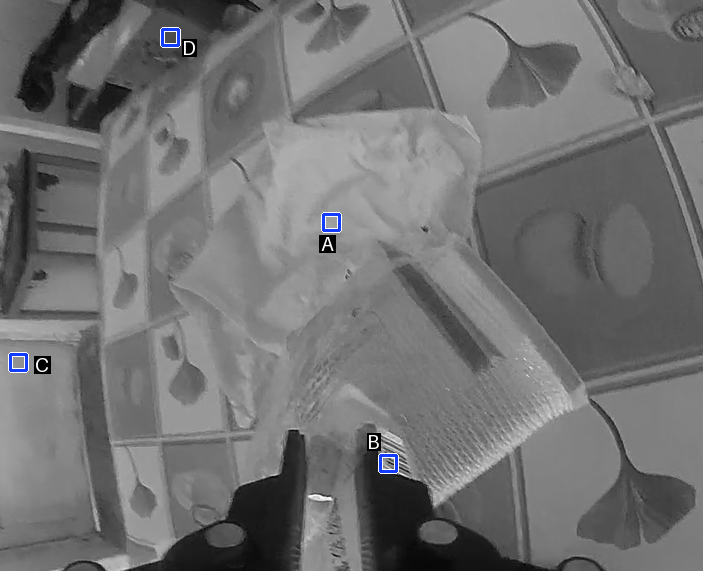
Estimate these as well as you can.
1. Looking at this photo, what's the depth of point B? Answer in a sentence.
Seen from the camera, point B lies at a depth of 3.9 inches.
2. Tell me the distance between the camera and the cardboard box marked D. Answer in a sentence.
The distance from the camera to the cardboard box marked D is 39.3 inches.
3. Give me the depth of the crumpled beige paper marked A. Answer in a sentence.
From the look of it, the crumpled beige paper marked A is 9.5 inches from the camera.
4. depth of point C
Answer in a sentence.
Measured from the camera, point C is 58.4 inches away.
